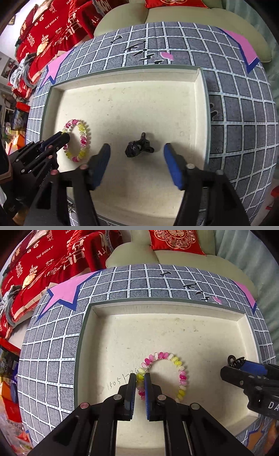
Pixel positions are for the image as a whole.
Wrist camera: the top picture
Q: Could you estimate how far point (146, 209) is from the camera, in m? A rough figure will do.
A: 0.11 metres
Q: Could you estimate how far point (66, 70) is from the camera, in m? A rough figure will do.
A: 0.23 metres
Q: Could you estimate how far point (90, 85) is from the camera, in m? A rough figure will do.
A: 0.18 metres
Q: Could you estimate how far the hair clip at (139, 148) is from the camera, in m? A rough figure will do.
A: 0.11 metres
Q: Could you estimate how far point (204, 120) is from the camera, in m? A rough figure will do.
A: 0.10 metres
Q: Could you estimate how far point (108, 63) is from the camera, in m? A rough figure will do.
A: 0.18 metres
